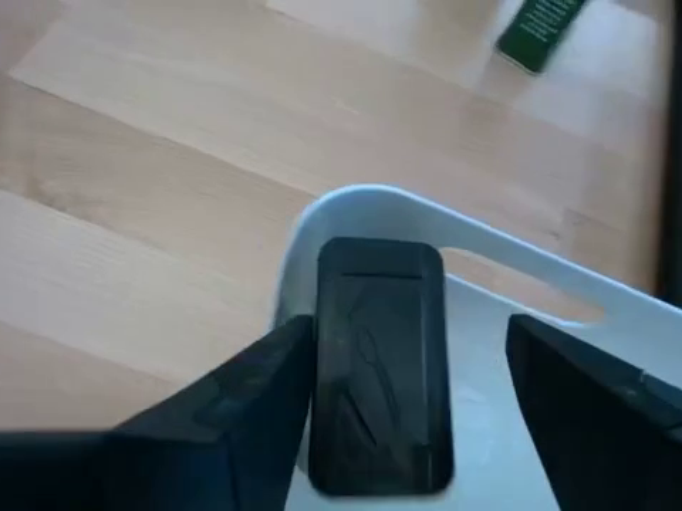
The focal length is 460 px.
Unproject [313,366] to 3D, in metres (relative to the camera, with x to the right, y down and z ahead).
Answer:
(-0.004, 0.018, 0.076)

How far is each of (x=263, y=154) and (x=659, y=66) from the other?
25.7 centimetres

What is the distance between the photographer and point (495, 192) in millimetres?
226

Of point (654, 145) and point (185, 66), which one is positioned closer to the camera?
point (185, 66)

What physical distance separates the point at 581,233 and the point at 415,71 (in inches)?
4.82

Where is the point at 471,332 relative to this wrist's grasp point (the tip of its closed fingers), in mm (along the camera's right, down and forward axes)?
(38, 15, 89)

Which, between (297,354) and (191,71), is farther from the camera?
(191,71)

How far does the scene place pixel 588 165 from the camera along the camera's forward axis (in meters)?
0.241

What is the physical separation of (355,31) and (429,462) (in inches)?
9.09

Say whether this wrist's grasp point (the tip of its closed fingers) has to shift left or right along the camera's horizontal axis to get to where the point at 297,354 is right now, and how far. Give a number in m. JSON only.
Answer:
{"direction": "left", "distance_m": 0.026}

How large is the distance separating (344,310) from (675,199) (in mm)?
219

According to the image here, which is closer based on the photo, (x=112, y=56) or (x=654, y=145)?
(x=112, y=56)

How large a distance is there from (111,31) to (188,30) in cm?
3.5

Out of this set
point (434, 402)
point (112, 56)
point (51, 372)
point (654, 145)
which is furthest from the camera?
point (654, 145)

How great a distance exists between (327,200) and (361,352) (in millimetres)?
41

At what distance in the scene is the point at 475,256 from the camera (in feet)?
0.697

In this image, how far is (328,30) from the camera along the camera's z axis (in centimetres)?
24.8

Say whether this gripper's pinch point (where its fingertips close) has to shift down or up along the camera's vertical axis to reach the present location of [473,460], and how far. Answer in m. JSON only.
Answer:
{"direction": "down", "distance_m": 0.063}

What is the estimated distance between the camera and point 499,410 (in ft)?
0.614

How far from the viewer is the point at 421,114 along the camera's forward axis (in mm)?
237

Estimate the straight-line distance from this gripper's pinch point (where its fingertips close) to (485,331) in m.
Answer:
0.102

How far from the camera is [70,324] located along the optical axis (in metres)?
0.180

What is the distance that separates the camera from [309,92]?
0.232m

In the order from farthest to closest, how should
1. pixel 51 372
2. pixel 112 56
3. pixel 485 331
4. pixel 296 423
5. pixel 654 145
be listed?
1. pixel 654 145
2. pixel 112 56
3. pixel 485 331
4. pixel 51 372
5. pixel 296 423

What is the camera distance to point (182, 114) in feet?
0.717

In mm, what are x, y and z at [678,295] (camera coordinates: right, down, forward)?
(155, 19, 199)

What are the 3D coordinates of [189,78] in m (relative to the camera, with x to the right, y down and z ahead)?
(-0.072, -0.085, 0.226)
